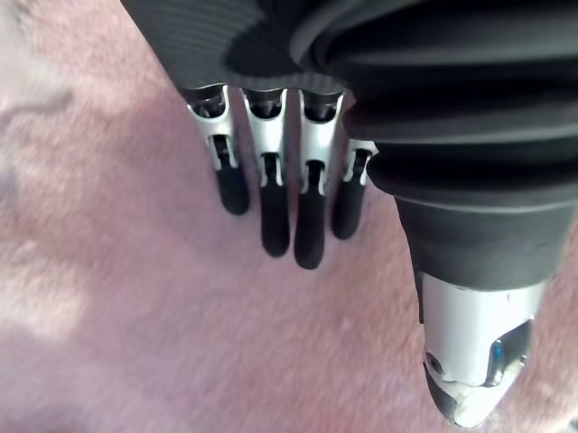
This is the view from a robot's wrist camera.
camera to the surface at <373, 169> distance pls
(in mm)
=> 66
How do the surface at <558, 106> and the surface at <484, 348> compare, which is closer to the camera?
=> surface at <558, 106>
For this image, determine the depth of the surface at <186, 59>. (in mm)
=> 69
